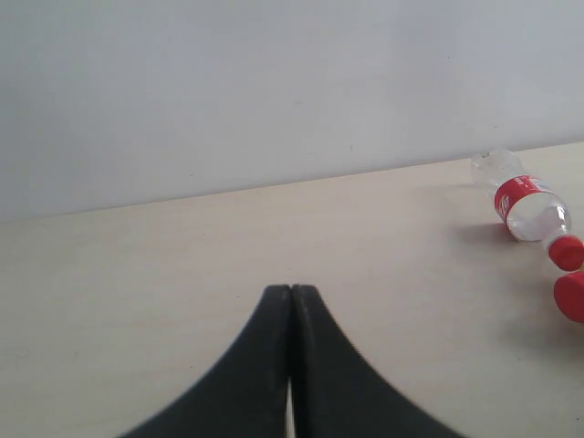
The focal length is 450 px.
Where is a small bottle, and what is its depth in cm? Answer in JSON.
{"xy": [529, 205], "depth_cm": 48.3}
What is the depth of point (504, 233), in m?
0.53
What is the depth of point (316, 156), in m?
0.71
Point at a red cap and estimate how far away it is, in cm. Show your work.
Pixel: (572, 296)
Endpoints: (568, 274), (568, 318)
Apparent span = 318 − 274 = 44 px
Real span ≈ 3.9 cm
Distance from the camera = focal length × real span ÷ apparent span = 450 × 3.9 ÷ 44 = 39.9 cm
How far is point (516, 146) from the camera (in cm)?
76.3
